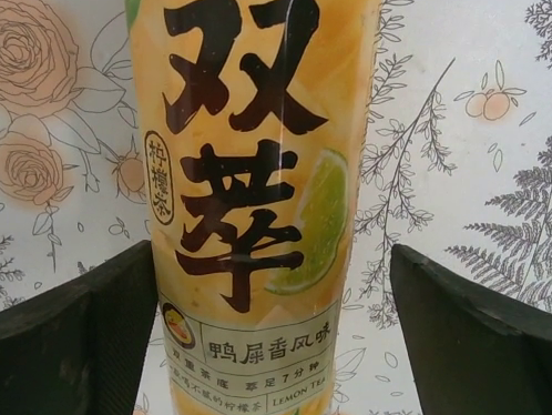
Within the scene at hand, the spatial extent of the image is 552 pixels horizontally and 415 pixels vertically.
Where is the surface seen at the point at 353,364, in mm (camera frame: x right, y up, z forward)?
(38, -78, 217)

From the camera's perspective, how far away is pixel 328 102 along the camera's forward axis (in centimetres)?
9.3

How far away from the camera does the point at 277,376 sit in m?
0.129

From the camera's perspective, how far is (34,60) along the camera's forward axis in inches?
5.43

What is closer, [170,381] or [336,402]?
[170,381]

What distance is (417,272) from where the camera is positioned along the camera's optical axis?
0.396ft

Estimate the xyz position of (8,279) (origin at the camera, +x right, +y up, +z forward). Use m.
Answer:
(-0.111, -0.030, 0.178)

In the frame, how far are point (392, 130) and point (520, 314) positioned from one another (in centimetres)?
8.9

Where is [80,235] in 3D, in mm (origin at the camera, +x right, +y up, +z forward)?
(-77, -11, 170)

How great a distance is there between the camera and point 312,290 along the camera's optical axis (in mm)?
117

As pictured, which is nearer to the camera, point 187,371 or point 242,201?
point 242,201

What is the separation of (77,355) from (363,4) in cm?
9.1

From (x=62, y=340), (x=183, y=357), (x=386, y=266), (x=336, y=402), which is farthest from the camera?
(x=336, y=402)

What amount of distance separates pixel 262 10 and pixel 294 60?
0.011 m

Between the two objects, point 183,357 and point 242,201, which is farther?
point 183,357

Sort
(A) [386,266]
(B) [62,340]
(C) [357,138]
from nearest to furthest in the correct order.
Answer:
(B) [62,340], (C) [357,138], (A) [386,266]

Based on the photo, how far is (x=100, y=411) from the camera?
0.323 ft

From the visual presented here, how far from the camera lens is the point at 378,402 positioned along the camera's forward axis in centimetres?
23.2

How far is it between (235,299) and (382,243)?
3.57 inches

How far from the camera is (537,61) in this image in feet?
0.494

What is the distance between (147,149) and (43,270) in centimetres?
10.5

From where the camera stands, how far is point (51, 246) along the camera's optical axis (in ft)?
0.564

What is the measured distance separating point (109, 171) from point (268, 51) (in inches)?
3.84
